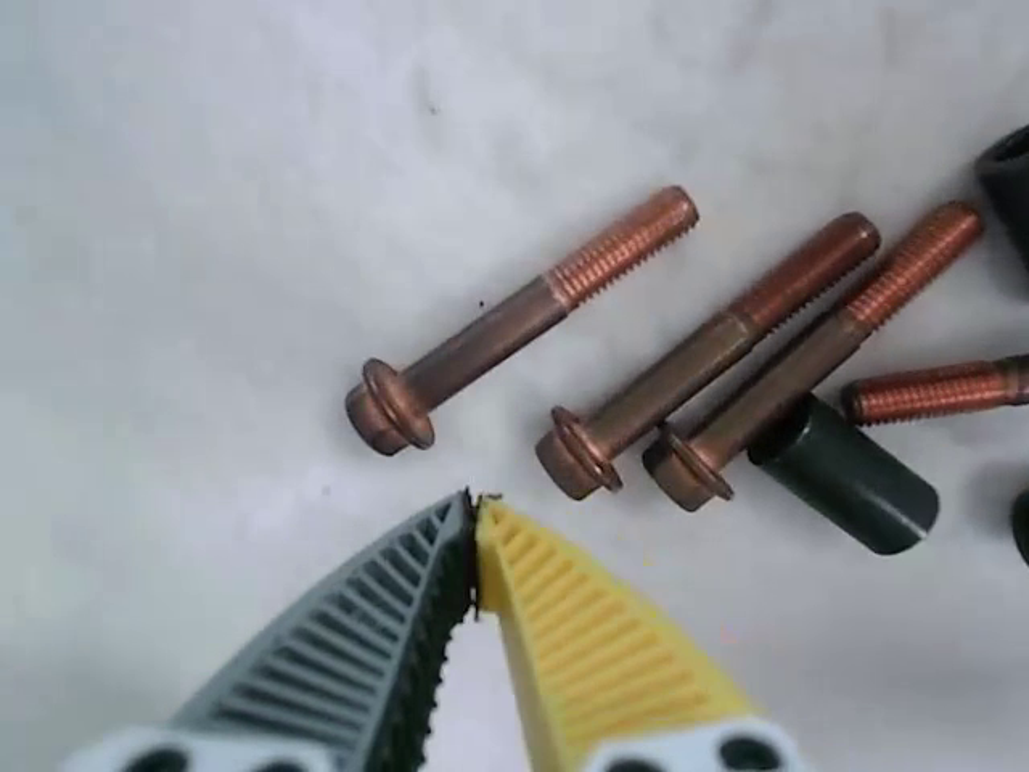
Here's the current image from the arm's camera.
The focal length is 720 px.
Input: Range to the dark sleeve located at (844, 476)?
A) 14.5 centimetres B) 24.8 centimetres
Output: A)
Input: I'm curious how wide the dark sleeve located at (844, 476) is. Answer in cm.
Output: 1.8 centimetres
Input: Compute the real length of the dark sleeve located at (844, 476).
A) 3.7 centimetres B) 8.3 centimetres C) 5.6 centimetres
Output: A)
